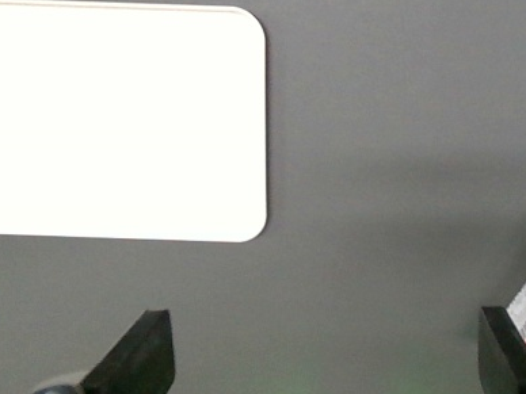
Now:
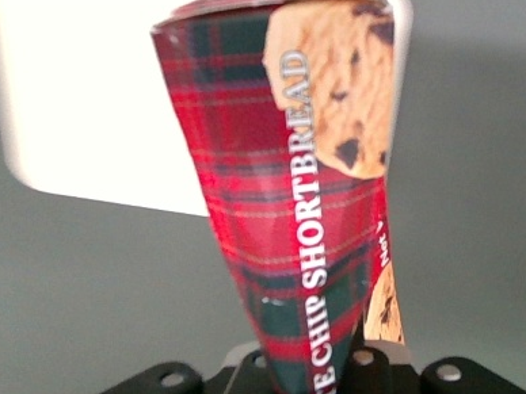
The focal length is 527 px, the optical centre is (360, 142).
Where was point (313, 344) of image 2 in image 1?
moved
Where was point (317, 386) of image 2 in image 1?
moved
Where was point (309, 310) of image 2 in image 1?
moved
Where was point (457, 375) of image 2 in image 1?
on the gripper
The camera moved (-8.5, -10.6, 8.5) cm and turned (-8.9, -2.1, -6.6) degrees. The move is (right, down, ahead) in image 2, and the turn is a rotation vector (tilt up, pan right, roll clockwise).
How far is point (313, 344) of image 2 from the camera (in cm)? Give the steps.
In image 1: it moved, so can't triangulate
Depth by eye: about 9.9 cm
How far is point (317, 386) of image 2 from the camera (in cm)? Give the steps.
In image 1: it moved, so can't triangulate
Depth by eye: about 10.2 cm
